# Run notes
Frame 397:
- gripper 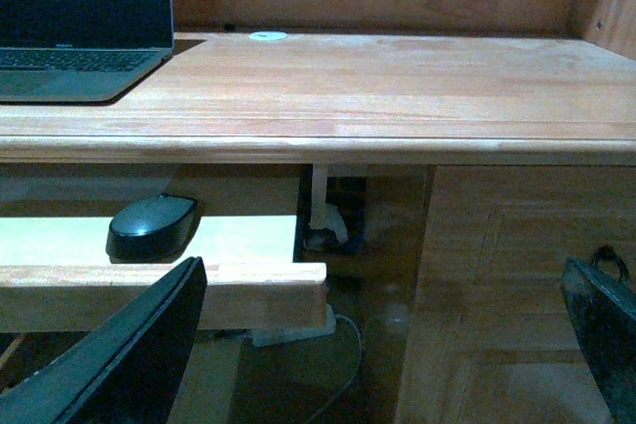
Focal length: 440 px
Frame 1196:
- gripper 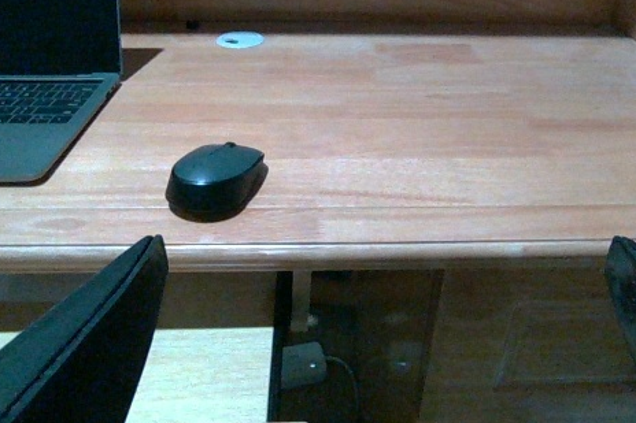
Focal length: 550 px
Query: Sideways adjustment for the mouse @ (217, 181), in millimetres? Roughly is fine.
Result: 85 mm to the left.
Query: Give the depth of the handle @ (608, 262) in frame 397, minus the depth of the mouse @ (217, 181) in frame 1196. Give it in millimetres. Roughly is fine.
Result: 78 mm.
